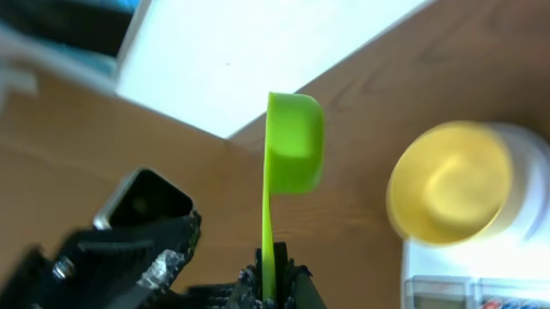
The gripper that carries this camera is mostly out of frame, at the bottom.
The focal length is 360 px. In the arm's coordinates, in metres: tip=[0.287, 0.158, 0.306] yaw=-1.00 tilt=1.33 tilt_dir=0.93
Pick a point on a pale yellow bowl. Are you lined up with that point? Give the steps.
Pale yellow bowl: pixel (453, 203)
Where the gripper would land, going straight down: below the image
Error right in the image ≈ -0.054 m
Error up in the image ≈ 0.179 m
Image right, in the arm's axes = (cos(yaw), sin(yaw)) = (cos(-1.00), sin(-1.00)) = (0.540, -0.841)
Image up, in the arm's axes = (-sin(yaw), cos(yaw)) = (0.841, 0.540)
Move = error right * image right + error up * image up = -0.054 * (0.540, -0.841) + 0.179 * (0.841, 0.540) = (0.121, 0.142) m
New position = tip + move = (0.287, 0.158) + (0.121, 0.142) = (0.408, 0.300) m
Distance to move = sqrt(0.121^2 + 0.142^2) = 0.187 m
Lined up (within 0.02 m)? 0.187 >= 0.02, so no
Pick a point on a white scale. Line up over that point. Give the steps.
White scale: pixel (493, 307)
Where the gripper would land, going straight down: below the image
Error right in the image ≈ -0.066 m
Error up in the image ≈ 0.082 m
Image right, in the arm's axes = (cos(yaw), sin(yaw)) = (cos(-1.00), sin(-1.00)) = (0.540, -0.841)
Image up, in the arm's axes = (-sin(yaw), cos(yaw)) = (0.841, 0.540)
Move = error right * image right + error up * image up = -0.066 * (0.540, -0.841) + 0.082 * (0.841, 0.540) = (0.033, 0.100) m
New position = tip + move = (0.287, 0.158) + (0.033, 0.100) = (0.320, 0.258) m
Distance to move = sqrt(0.033^2 + 0.100^2) = 0.105 m
Lined up already (within 0.02 m)? 0.105 >= 0.02, so no
